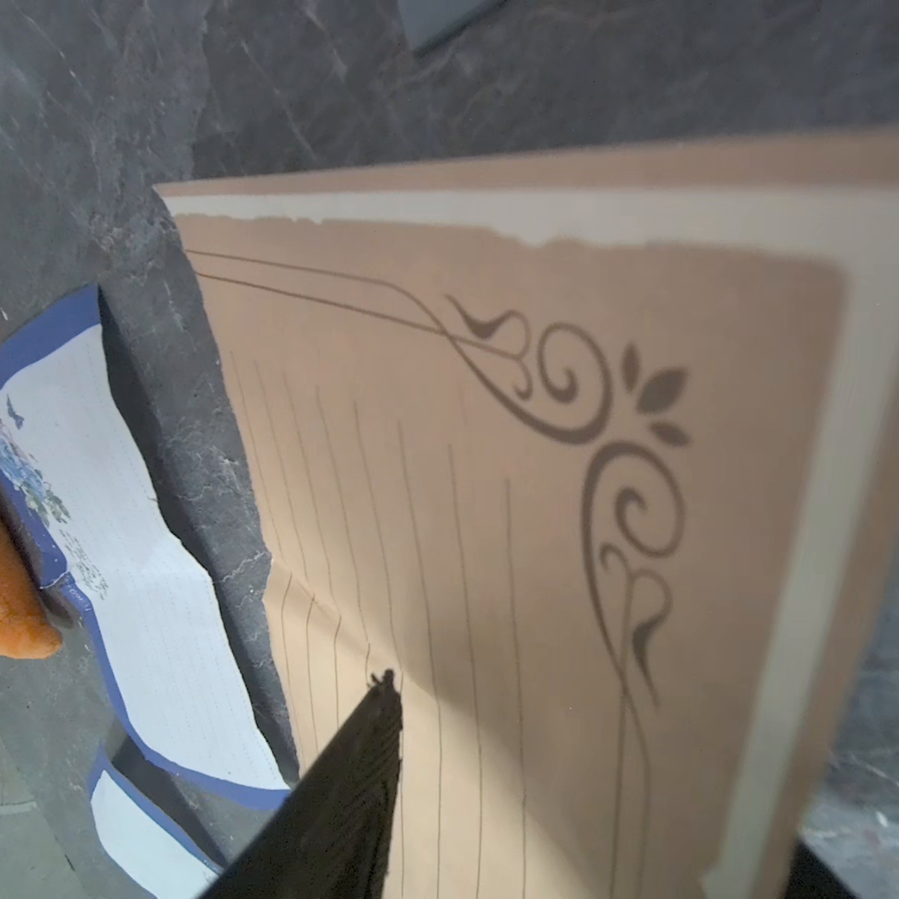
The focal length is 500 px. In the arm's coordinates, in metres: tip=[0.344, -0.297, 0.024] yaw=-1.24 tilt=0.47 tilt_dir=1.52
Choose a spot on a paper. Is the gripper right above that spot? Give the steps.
Paper: pixel (131, 578)
Spot straight below the gripper: (546, 670)
Gap right in the picture ≈ -0.163 m
Gap up in the picture ≈ -0.025 m (measured in the arm's xy plane; from this camera angle, the point appears above the landing spot)
Picture right, in the arm's axes = (cos(yaw), sin(yaw)) = (cos(-1.24), sin(-1.24)) = (0.325, -0.946)
Picture up, in the arm's axes = (-sin(yaw), cos(yaw)) = (0.946, 0.325)
Move = gap right × picture right + gap up × picture up = -0.163 × (0.325, -0.946) + (-0.025) × (0.946, 0.325) = (-0.077, 0.146) m
Target = tip + move = (0.344, -0.297) + (-0.077, 0.146) = (0.267, -0.151) m
Length of the move = √((-0.077)² + 0.146²) = 0.165 m
Lined up (within 0.02 m)? 0.165 ≥ 0.02, so no
